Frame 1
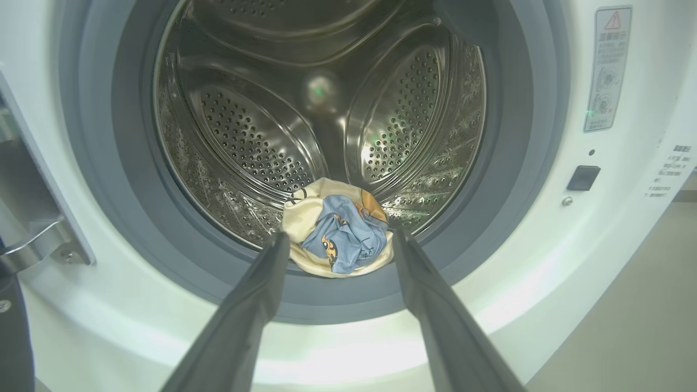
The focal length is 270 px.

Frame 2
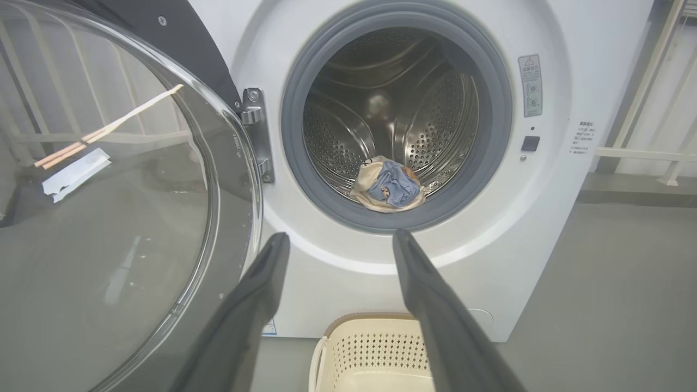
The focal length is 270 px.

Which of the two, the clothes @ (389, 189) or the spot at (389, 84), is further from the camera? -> The farther one is the spot at (389, 84).
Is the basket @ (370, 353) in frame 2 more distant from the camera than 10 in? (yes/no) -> yes
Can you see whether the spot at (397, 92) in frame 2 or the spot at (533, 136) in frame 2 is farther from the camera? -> It's the spot at (397, 92) in frame 2.
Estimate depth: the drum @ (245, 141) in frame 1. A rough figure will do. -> Depth: 21 in.
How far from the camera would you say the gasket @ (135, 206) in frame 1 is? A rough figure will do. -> Approximately 7 in.
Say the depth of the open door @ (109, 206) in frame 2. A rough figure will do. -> It's 8 in away.
